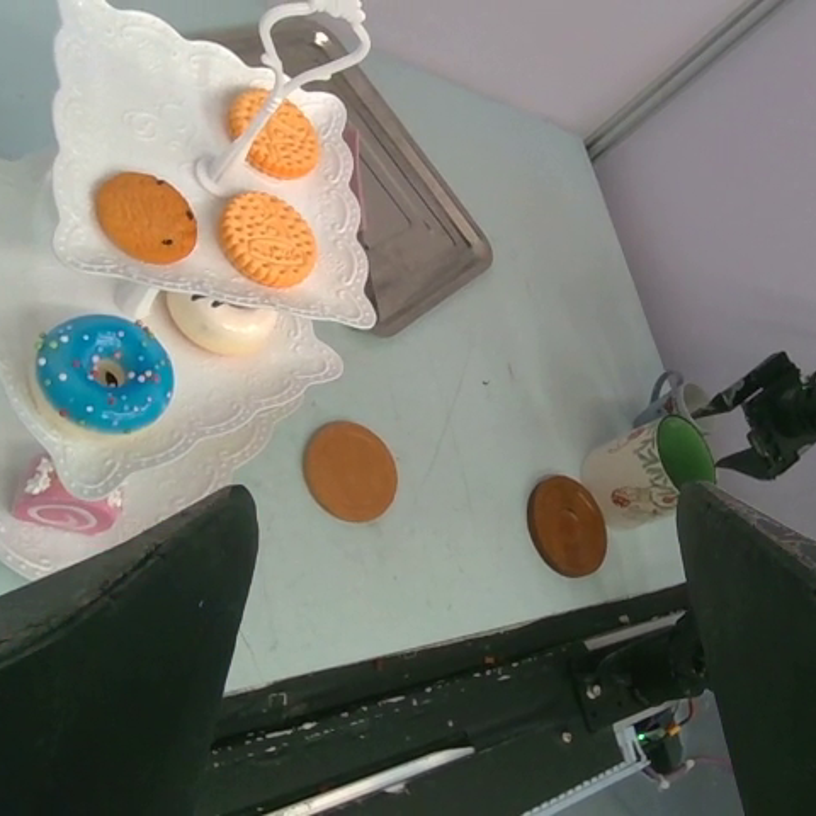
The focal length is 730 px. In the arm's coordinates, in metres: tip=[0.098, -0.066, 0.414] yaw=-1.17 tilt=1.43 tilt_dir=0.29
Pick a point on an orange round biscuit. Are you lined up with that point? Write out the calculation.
Orange round biscuit: at (145, 213)
Spot straight below the gripper: (43, 706)
Offset right in the image ≈ -0.053 m (measured parallel to the ground, though from here the point appears right of the landing spot)
Offset up in the image ≈ 0.166 m
Image right, in the arm's axes = (cos(yaw), sin(yaw)) = (cos(-1.17), sin(-1.17)) = (0.390, -0.921)
Image up, in the arm's axes = (-sin(yaw), cos(yaw)) = (0.921, 0.390)
Move = offset right × image right + offset up × image up = -0.053 × (0.390, -0.921) + 0.166 × (0.921, 0.390) = (0.132, 0.114) m
Goal = tip + move = (0.098, -0.066) + (0.132, 0.114) = (0.230, 0.048) m
Distance to move = √(0.132² + 0.114²) = 0.174 m
Lined up (within 0.02 m)? 0.174 ≥ 0.02, so no
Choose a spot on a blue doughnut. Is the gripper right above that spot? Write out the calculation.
Blue doughnut: at (99, 366)
Spot straight below the gripper: (43, 706)
Offset right in the image ≈ -0.041 m (measured parallel to the ground, though from here the point appears right of the landing spot)
Offset up in the image ≈ 0.148 m
Image right, in the arm's axes = (cos(yaw), sin(yaw)) = (cos(-1.17), sin(-1.17)) = (0.390, -0.921)
Image up, in the arm's axes = (-sin(yaw), cos(yaw)) = (0.921, 0.390)
Move = offset right × image right + offset up × image up = -0.041 × (0.390, -0.921) + 0.148 × (0.921, 0.390) = (0.120, 0.095) m
Goal = tip + move = (0.098, -0.066) + (0.120, 0.095) = (0.218, 0.029) m
Distance to move = √(0.120² + 0.095²) = 0.153 m
Lined up (within 0.02 m)? 0.153 ≥ 0.02, so no
